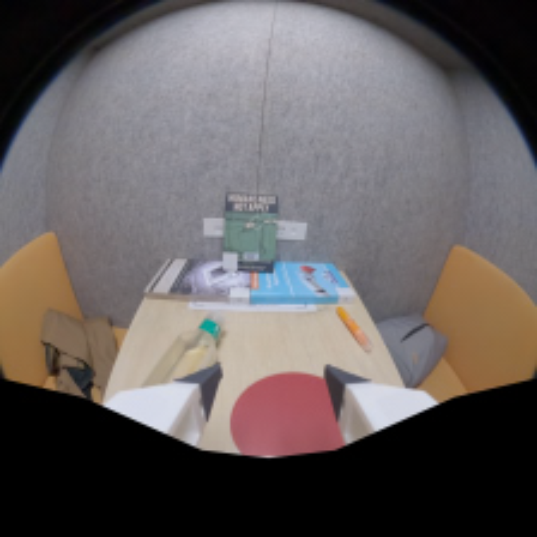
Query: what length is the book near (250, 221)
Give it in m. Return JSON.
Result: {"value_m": 0.198}
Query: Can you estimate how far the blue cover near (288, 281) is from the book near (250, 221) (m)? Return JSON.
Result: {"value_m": 0.184}
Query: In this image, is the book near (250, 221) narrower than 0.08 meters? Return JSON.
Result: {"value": false}
